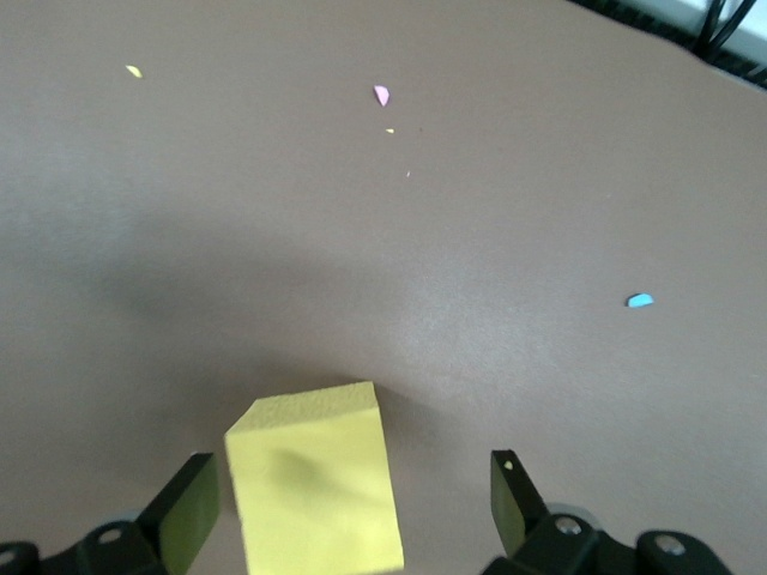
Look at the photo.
Q1. Quick one: fingertip distance to the yellow block?
A1. 23 mm.

